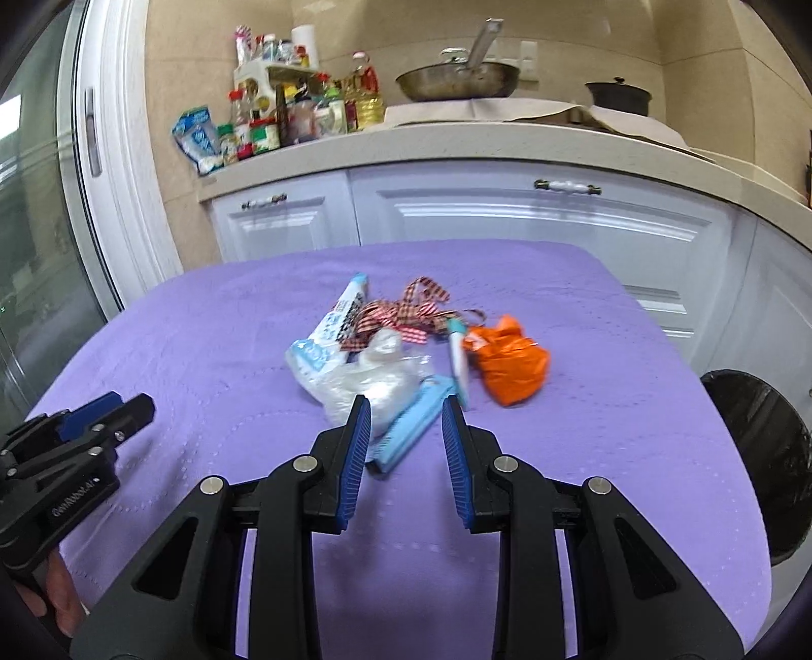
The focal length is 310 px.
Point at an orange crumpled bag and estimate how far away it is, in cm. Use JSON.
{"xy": [510, 366], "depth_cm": 17.3}
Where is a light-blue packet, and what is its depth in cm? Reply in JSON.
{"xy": [410, 427], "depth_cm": 16.3}
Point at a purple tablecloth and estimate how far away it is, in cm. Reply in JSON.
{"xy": [212, 356], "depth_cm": 26.0}
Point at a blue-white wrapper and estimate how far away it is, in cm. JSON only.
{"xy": [330, 330], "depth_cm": 23.3}
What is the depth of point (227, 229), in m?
0.66
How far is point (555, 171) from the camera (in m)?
0.43
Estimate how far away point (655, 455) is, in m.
0.13
